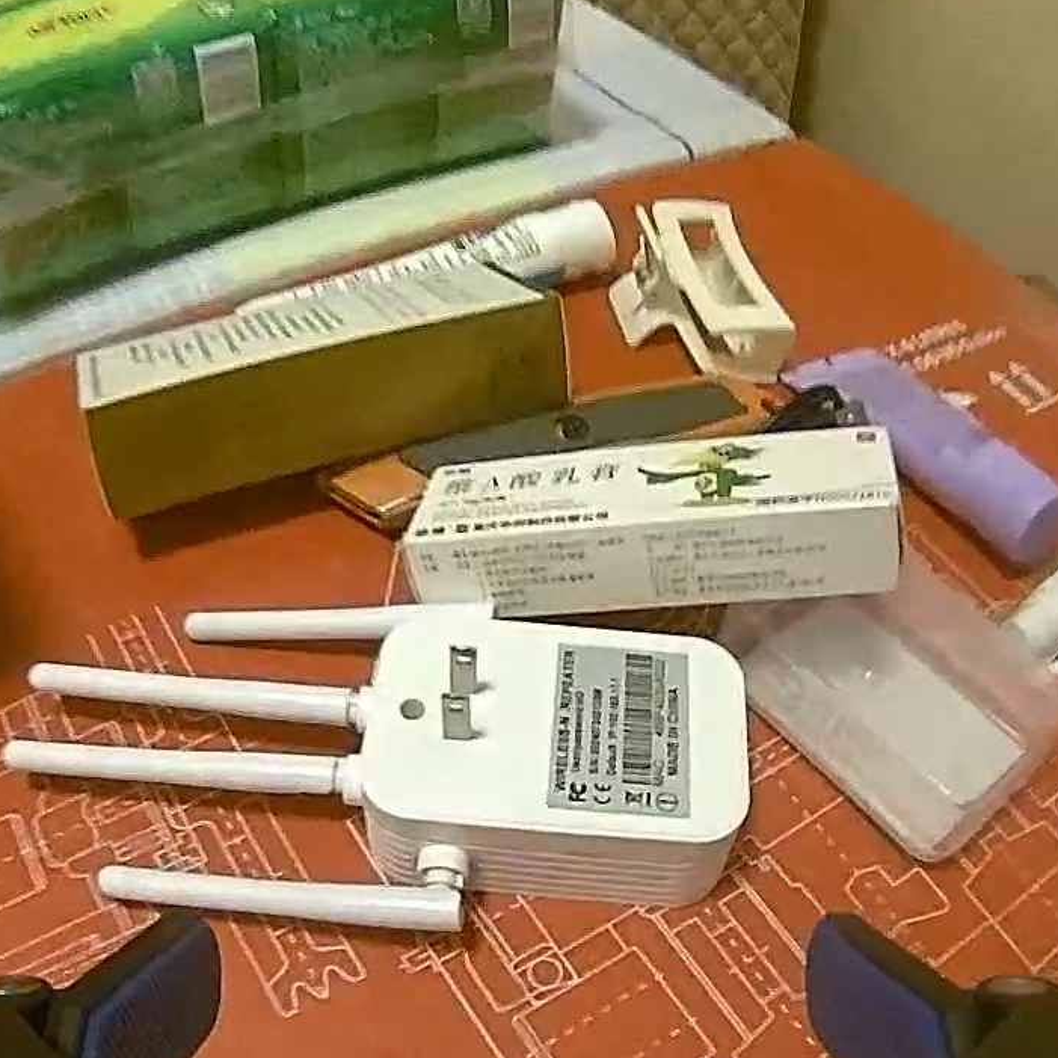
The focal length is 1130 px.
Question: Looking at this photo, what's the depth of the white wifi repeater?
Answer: In this image, the depth of the white wifi repeater is roughly 0.249 m.

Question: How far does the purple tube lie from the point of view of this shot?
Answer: The distance between the camera and the purple tube comes out to 0.332 m.

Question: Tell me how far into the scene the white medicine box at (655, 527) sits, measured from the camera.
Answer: The distance from the camera to the white medicine box at (655, 527) is 0.273 m.

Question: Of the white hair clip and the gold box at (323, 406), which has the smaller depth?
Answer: Of the white hair clip and the gold box at (323, 406), nearest the camera position is the gold box.

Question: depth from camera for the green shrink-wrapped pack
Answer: Measured from the camera, the green shrink-wrapped pack is 0.364 m away.

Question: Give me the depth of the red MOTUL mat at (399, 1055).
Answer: The distance from the camera to the red MOTUL mat is 0.239 m.

